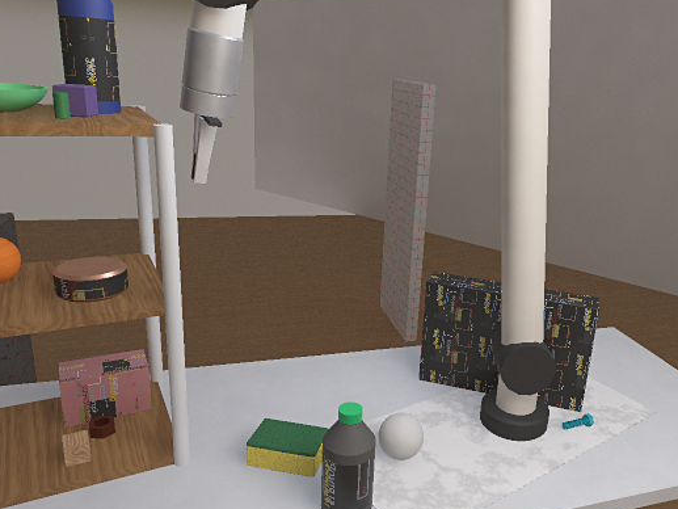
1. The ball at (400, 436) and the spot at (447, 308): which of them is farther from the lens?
spot at (447, 308)
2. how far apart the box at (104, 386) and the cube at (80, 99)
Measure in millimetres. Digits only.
422
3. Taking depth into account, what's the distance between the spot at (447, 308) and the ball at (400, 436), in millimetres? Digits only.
270
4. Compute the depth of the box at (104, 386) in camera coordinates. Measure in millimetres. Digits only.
937
